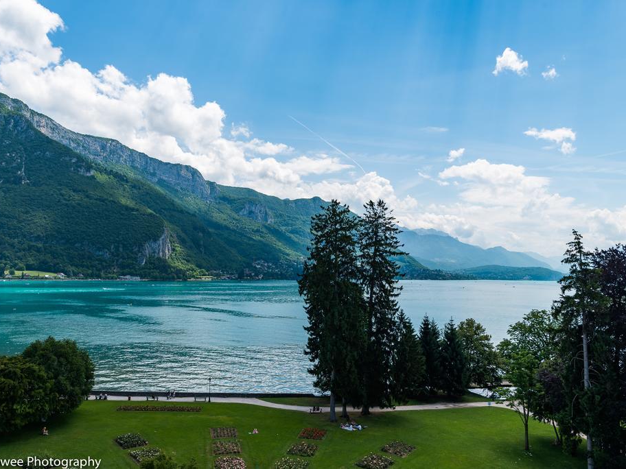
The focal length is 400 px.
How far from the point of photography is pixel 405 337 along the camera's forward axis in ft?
148

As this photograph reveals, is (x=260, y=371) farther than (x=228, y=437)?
Yes

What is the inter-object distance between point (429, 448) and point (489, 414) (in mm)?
16824

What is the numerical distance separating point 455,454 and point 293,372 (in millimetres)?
48003

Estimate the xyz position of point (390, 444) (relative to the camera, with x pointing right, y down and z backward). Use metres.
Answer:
(6.79, 18.56, -35.66)

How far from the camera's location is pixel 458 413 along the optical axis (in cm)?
4787

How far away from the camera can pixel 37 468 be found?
27797mm

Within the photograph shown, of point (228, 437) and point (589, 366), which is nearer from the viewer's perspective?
point (589, 366)

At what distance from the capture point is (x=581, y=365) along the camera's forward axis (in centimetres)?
3003

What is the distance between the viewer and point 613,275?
28.7m

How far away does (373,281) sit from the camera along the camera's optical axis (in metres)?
45.0

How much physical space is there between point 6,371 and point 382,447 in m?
33.5

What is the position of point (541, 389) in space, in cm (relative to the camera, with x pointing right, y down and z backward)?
(1982, 1351, -3526)

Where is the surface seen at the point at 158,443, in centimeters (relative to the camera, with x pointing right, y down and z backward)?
(-1301, 1766, -3379)

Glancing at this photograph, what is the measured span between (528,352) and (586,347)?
833 inches

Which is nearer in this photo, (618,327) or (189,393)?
(618,327)

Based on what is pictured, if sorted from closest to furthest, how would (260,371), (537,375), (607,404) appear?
(607,404) → (537,375) → (260,371)

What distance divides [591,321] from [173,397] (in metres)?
46.0

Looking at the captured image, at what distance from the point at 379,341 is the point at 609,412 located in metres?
21.5

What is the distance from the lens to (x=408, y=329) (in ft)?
149

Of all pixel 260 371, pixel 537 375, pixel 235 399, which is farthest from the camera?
pixel 260 371

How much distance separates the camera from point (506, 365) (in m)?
63.7

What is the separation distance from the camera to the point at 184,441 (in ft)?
113
